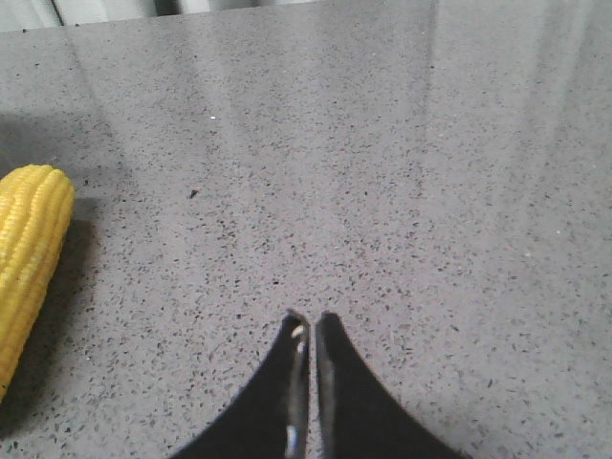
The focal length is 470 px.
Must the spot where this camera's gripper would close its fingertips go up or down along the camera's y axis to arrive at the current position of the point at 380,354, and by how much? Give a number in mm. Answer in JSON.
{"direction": "down", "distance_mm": 28}

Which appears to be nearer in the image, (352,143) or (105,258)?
(105,258)

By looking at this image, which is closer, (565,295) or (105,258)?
(565,295)

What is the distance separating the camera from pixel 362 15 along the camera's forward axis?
0.514 meters

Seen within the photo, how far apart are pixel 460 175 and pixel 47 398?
0.252m

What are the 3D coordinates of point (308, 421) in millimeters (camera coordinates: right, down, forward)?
(0, 39, 90)

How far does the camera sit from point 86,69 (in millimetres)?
460

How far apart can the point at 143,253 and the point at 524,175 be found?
233 millimetres

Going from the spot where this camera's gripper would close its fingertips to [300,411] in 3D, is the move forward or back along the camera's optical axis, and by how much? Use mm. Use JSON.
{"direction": "back", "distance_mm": 42}

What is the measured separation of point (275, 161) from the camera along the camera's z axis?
1.064ft

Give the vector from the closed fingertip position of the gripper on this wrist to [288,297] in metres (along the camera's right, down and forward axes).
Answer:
(-0.011, 0.008, 0.118)

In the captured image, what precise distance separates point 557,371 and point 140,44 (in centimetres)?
48.2

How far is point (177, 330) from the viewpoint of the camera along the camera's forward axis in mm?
226

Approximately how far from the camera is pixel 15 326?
20.6 centimetres

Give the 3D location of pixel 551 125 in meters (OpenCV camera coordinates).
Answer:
(0.169, -0.066, 0.331)

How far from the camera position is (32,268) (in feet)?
0.738

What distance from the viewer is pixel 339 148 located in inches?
12.96

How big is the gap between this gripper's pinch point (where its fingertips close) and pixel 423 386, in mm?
99

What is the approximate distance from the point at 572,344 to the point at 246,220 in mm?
178

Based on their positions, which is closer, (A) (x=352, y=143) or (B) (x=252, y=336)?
(B) (x=252, y=336)

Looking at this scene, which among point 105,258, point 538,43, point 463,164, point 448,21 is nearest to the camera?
point 105,258

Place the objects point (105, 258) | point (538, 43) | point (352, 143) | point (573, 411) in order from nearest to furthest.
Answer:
point (573, 411)
point (105, 258)
point (352, 143)
point (538, 43)

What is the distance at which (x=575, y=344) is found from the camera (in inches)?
8.06

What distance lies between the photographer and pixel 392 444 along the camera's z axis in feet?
0.207

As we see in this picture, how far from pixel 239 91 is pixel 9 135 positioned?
0.187 meters

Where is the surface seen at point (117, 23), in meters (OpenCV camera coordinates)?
(-0.224, -0.228, 0.549)

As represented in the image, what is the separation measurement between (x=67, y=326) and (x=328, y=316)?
178 millimetres
